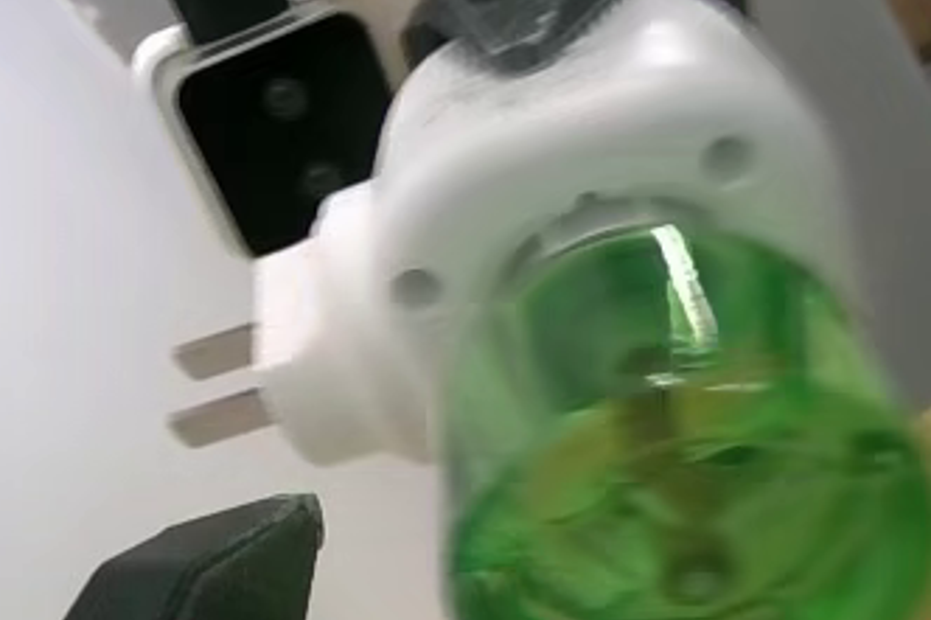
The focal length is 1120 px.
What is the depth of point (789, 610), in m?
0.110
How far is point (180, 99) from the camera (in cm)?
20.0
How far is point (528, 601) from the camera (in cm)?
10.8
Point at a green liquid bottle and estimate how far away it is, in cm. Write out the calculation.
Pixel: (696, 523)
Endpoints: (447, 552), (896, 409)
Apparent size = sqrt((896 - 447)^2 + (552 - 409)^2) = 471 px
True size: about 4.4 cm
Distance = focal length * true size / apparent size = 1120 * 4.4 / 471 = 10.5 cm
